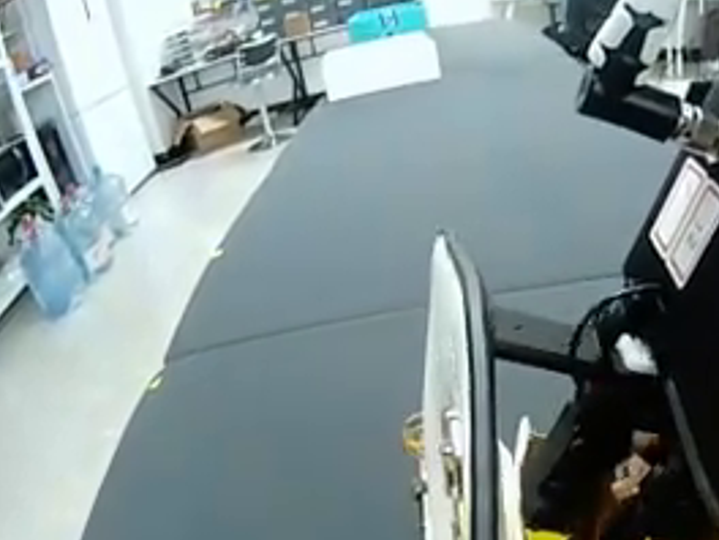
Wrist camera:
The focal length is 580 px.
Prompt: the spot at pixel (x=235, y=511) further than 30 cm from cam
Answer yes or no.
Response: Yes.

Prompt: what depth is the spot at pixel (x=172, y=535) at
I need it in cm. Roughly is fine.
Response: 38 cm.

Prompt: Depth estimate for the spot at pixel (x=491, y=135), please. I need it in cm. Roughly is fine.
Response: 97 cm.

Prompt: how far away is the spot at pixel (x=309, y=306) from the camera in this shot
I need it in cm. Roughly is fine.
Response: 60 cm.

